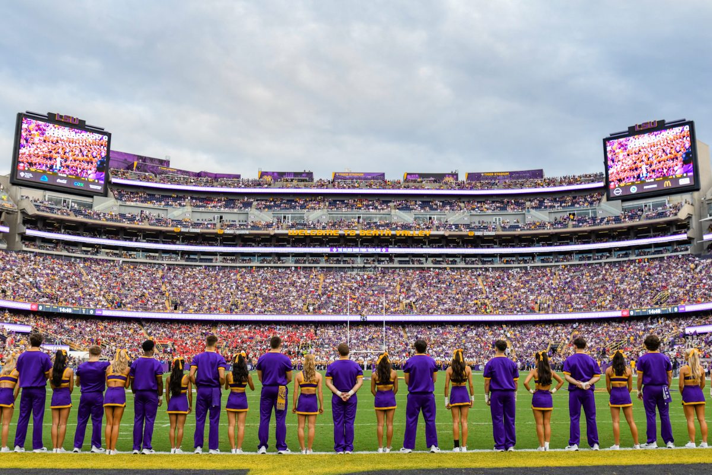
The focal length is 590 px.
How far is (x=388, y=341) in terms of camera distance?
5709cm

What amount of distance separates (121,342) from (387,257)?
1210 inches

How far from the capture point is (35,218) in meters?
60.1

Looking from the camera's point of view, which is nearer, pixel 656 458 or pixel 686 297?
pixel 656 458

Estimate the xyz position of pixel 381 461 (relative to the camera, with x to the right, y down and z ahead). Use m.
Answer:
(0.38, 3.29, 8.59)

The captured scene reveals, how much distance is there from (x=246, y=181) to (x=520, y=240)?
35.8 metres

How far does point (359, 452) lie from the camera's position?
10250 millimetres

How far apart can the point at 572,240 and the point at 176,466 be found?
65889mm

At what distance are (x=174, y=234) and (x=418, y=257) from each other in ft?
95.5

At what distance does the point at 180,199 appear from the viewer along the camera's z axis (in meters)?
74.6

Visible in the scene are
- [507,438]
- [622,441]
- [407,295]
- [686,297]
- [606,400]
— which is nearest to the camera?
[507,438]

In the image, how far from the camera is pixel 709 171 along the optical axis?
65438 millimetres

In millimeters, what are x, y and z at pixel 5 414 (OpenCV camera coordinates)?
(-6423, 3247, 10727)

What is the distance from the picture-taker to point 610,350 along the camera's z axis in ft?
163

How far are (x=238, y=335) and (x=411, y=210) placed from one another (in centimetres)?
2894

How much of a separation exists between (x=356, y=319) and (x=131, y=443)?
45.4 metres

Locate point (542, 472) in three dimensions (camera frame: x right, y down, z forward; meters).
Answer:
(2.47, 3.11, 7.76)

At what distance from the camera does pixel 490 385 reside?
10.8m

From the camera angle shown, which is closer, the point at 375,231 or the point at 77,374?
the point at 77,374

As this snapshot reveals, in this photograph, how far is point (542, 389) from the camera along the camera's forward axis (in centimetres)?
1058

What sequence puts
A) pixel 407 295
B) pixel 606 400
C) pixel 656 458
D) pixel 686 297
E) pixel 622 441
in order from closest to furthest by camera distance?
pixel 656 458 < pixel 622 441 < pixel 606 400 < pixel 686 297 < pixel 407 295

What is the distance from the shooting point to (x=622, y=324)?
54.7 m

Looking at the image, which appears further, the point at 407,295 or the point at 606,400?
the point at 407,295
